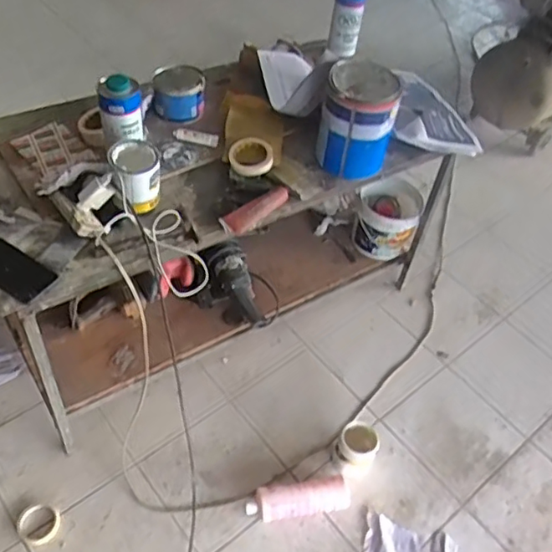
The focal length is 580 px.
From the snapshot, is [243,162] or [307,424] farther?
[307,424]

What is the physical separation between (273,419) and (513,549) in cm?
70.9

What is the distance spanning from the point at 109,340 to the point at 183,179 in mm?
522

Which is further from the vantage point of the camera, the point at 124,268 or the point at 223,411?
the point at 223,411

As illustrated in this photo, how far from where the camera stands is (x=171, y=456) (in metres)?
1.563

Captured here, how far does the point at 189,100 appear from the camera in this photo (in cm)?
150.6

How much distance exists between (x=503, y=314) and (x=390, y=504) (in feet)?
2.977

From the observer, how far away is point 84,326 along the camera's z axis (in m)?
1.607

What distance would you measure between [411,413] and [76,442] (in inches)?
37.33

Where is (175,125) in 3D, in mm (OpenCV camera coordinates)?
(-265, -397, 1535)

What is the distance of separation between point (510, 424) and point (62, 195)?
1425mm

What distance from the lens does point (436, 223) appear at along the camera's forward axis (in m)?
2.436

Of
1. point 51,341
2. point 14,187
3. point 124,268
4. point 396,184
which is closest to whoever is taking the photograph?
point 124,268

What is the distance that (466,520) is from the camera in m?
1.532

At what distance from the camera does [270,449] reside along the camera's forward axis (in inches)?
63.56

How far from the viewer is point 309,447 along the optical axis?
1634 mm

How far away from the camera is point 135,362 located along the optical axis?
158.1cm

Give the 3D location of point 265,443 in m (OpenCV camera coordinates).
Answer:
(-0.029, 0.467, 1.627)

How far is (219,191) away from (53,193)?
0.365m

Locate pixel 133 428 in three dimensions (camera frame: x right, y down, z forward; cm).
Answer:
(-38.9, 41.6, 159.2)

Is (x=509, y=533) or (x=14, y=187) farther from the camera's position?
(x=509, y=533)

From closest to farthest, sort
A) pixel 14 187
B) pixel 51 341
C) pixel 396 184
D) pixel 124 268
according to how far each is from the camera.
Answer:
pixel 124 268
pixel 14 187
pixel 51 341
pixel 396 184

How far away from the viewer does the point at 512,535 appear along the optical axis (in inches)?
60.42
